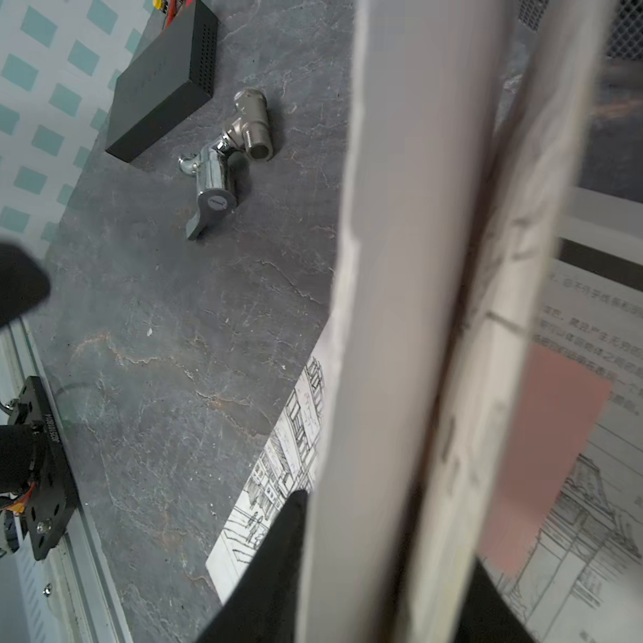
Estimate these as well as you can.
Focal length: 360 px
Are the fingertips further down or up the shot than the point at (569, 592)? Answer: In the shot, the fingertips appear further up.
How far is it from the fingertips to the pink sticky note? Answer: Looks like 99 mm.
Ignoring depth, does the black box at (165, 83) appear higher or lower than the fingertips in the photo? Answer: The black box at (165, 83) is higher in the photo.
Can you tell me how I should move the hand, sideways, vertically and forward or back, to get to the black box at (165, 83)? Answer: Travel 202 mm to the left, 118 mm up and 355 mm forward.
